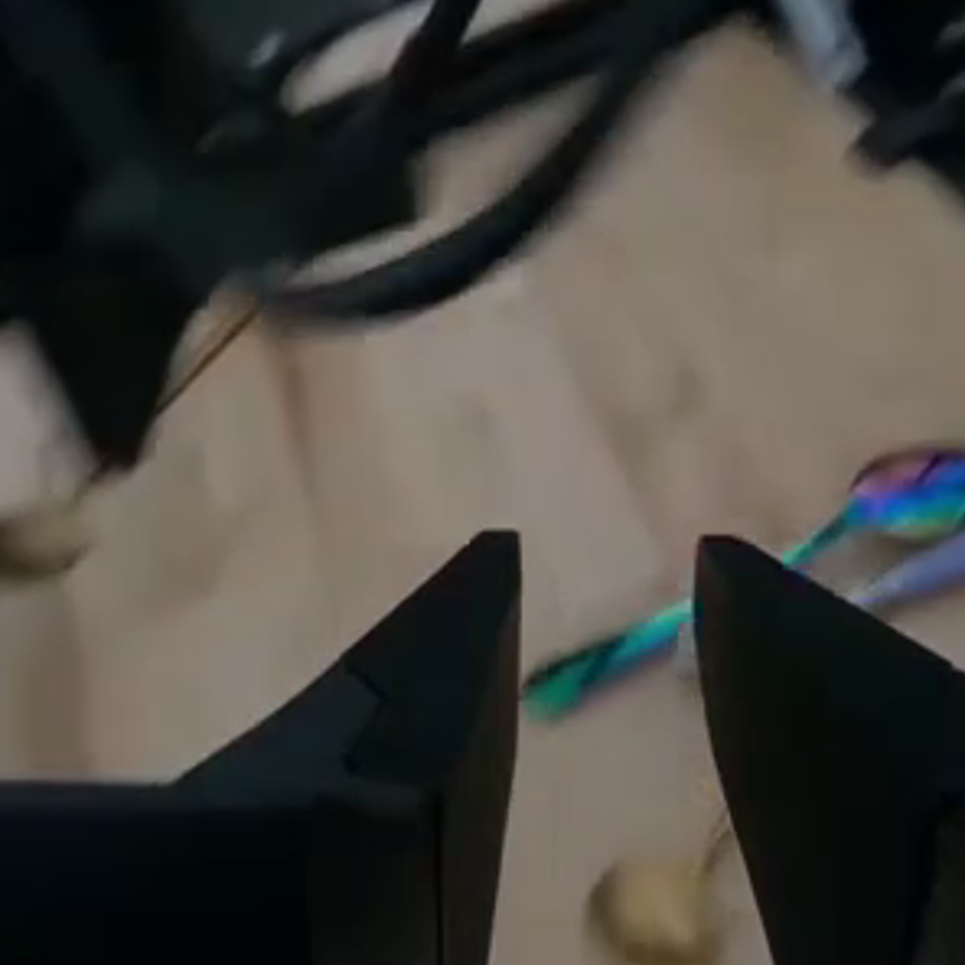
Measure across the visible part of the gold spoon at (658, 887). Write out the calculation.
True size: about 3.5 cm
Edge pixels: (599, 882), (709, 893)
Size in pixels = sqrt((709 - 599)^2 + (893 - 882)^2) = 111 px
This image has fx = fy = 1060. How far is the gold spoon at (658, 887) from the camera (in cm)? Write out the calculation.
Depth = focal length * true size / size in pixels = 1060 * 3.5 / 111 = 33.4 cm
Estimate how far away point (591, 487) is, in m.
0.449
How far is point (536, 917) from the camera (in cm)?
33.8
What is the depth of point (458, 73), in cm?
67.7
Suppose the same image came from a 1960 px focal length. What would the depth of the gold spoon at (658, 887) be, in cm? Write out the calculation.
Depth = focal length * true size / size in pixels = 1960 * 3.5 / 111 = 61.8 cm
